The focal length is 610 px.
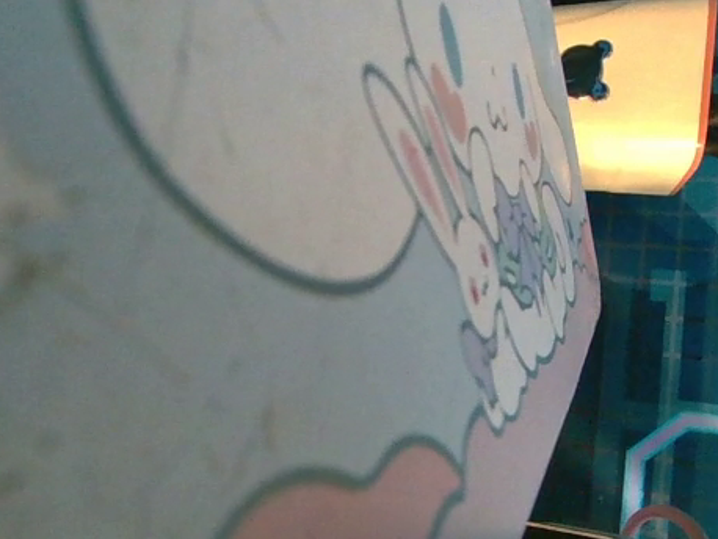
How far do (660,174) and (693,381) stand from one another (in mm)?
266

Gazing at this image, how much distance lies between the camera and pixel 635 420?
0.63 metres

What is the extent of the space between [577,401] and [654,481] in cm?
10.7

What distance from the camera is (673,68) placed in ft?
1.46

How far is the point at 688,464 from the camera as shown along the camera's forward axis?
23.94 inches

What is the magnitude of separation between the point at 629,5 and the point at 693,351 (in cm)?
35.4

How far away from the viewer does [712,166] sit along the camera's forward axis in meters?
0.66

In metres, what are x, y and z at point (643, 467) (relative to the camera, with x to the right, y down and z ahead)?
(0.292, 0.204, 0.620)

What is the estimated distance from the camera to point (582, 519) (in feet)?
2.06

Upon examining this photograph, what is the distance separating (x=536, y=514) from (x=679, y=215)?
35.4 cm

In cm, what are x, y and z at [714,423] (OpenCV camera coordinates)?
(35.7, 15.5, 60.9)

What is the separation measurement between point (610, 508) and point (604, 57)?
1.449 ft

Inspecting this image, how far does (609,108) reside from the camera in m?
0.46

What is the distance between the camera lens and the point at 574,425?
648 millimetres

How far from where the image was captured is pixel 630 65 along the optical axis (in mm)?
456

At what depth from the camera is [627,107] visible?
45.4 cm

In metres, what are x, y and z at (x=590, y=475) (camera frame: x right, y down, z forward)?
(0.243, 0.217, 0.633)
